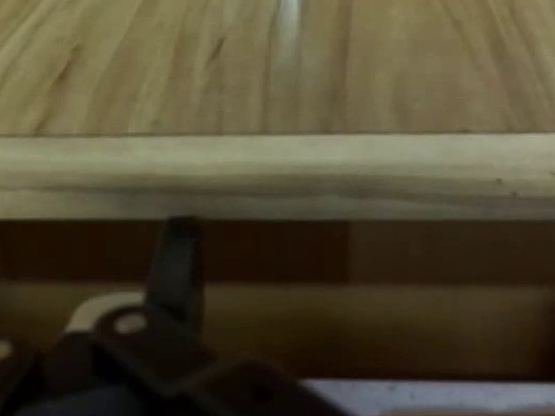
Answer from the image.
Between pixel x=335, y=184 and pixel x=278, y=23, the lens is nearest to pixel x=335, y=184.
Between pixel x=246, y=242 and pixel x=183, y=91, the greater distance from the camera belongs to pixel x=246, y=242.
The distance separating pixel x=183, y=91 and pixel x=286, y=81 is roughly 0.022 m.
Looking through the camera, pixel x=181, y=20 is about 0.191 m away.
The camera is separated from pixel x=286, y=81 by 0.162 m.
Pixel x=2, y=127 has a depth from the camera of 0.151 m.
